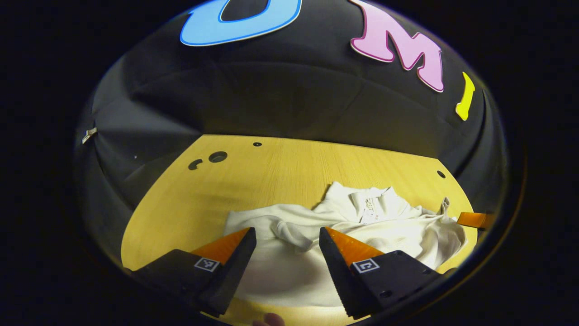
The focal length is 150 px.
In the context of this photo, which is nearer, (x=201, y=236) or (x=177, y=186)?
(x=201, y=236)

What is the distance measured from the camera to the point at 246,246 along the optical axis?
108 mm

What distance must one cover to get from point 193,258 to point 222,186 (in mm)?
250

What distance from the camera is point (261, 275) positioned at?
0.460 feet

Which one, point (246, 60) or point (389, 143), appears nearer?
point (246, 60)

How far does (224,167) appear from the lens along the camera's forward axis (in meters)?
0.347

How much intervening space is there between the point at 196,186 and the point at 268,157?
20.8cm

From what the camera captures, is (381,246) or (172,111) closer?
(381,246)

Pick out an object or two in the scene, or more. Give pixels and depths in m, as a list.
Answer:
- wall (280, 99): 0.343 m
- garment (362, 227): 0.204 m

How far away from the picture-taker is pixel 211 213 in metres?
0.235

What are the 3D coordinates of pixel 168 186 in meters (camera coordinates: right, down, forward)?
(-0.301, 0.055, 0.270)

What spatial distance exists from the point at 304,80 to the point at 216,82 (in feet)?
0.745

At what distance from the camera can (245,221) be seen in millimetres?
217

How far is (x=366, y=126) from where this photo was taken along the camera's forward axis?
15.09 inches

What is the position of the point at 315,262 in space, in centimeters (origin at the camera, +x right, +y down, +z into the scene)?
(3.8, 15.3, 16.1)

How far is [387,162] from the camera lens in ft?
1.324

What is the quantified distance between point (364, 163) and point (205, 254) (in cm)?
43.7

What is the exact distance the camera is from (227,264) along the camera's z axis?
0.227 ft
